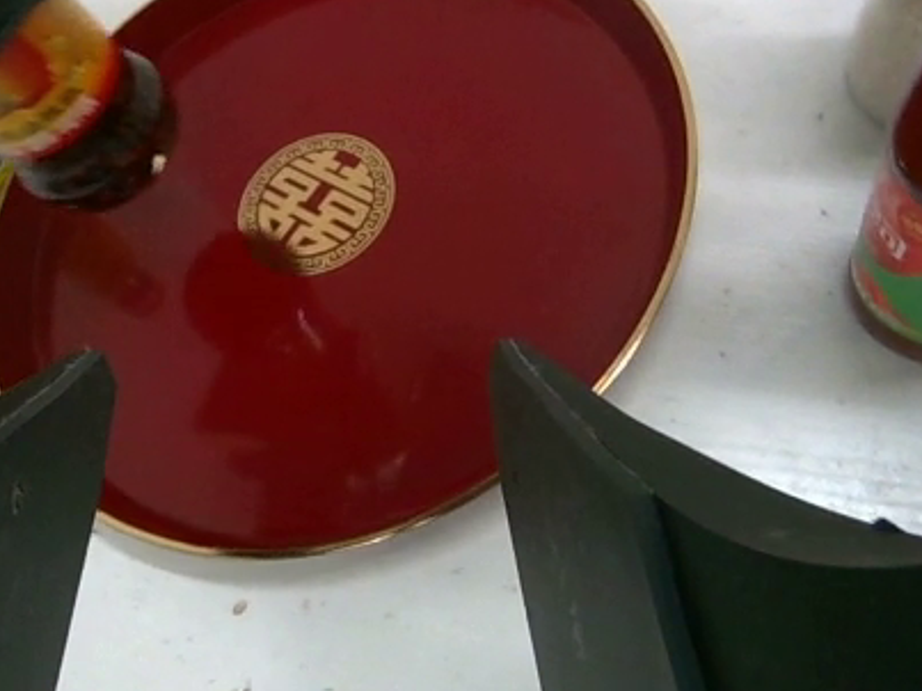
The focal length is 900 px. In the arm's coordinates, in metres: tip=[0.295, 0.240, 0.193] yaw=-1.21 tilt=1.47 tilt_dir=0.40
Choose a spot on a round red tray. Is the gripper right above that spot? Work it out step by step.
Round red tray: at (433, 161)
Going straight down, the gripper lands at: (509, 594)
Gap right in the image ~ -0.009 m
Gap up in the image ~ 0.170 m
Image right, in the arm's axes = (cos(yaw), sin(yaw)) = (cos(-1.21), sin(-1.21)) = (0.353, -0.936)
Image up, in the arm's axes = (-sin(yaw), cos(yaw)) = (0.936, 0.353)
Move = gap right * image right + gap up * image up = -0.009 * (0.353, -0.936) + 0.170 * (0.936, 0.353) = (0.156, 0.068) m
Goal = tip + move = (0.295, 0.240) + (0.156, 0.068) = (0.451, 0.308) m
Length of the move = sqrt(0.156**2 + 0.068**2) = 0.170 m
Lined up (within 0.02 m)? 0.170 >= 0.02, so no
